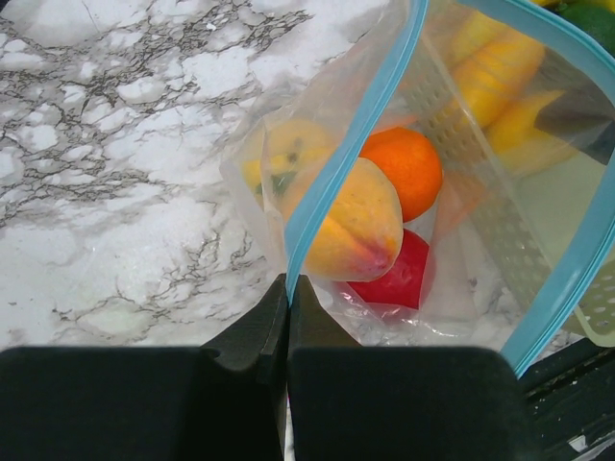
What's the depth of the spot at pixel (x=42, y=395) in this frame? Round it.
About 3 cm.
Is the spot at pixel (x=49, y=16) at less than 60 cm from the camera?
Yes.
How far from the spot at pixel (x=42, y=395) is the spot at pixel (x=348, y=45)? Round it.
About 37 cm.
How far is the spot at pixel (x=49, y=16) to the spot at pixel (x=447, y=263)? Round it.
About 41 cm.
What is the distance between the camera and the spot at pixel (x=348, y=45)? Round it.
About 34 cm.
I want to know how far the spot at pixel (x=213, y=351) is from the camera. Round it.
About 7 cm.
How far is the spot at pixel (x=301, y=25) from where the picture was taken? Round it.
About 34 cm.
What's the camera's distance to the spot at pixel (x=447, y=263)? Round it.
About 34 cm.
